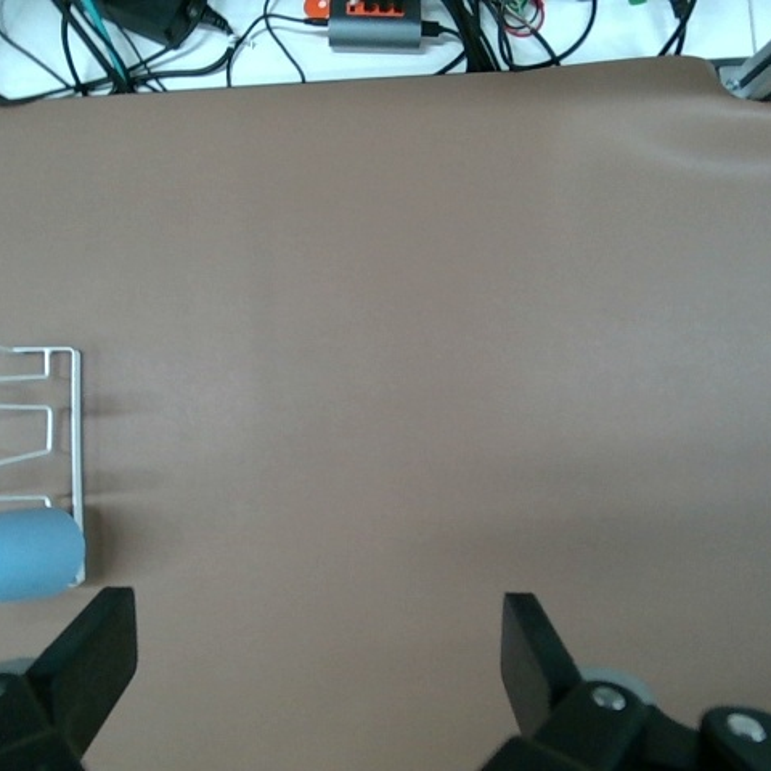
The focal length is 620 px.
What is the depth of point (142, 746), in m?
0.584
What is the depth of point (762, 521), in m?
0.603
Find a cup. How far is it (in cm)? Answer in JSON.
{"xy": [7, 556], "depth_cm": 45.0}
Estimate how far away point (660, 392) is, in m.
0.611
